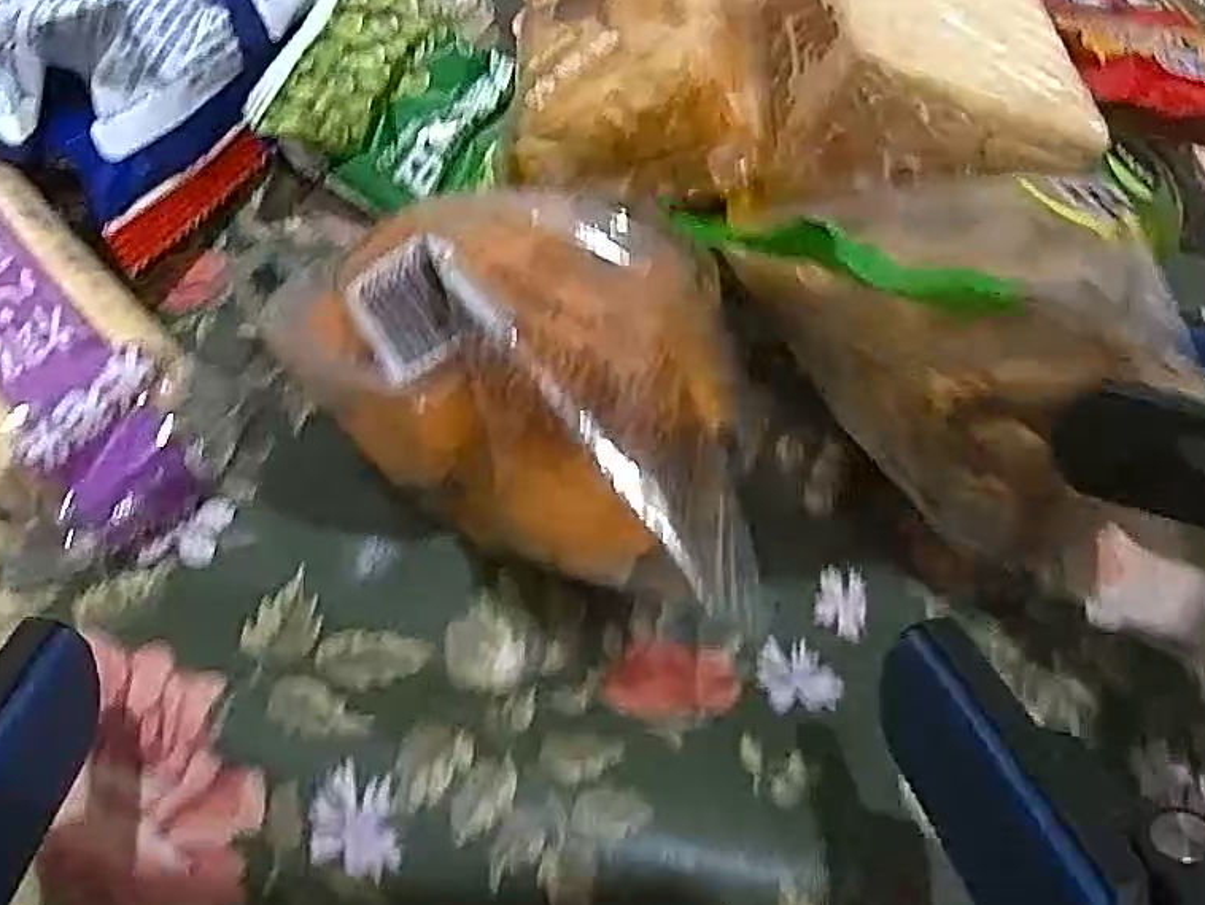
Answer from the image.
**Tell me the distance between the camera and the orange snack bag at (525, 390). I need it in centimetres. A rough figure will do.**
14 cm

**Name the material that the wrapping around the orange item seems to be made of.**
Clear, thin plastic

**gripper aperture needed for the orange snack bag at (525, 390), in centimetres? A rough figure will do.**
7 cm

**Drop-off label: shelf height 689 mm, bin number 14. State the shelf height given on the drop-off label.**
The shelf height on the label is 689 mm.

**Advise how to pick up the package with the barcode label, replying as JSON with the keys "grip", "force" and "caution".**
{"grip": "close the fingers around the filled part of the bag", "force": "gentle", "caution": "avoid crushing the contents or tearing the thin wrapping"}

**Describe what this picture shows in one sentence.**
A blurry close-up shows several packaged items, including clear bags with orange and brown contents and colourful packets, on a dark green floral surface, with dark gripper fingers at the edges.

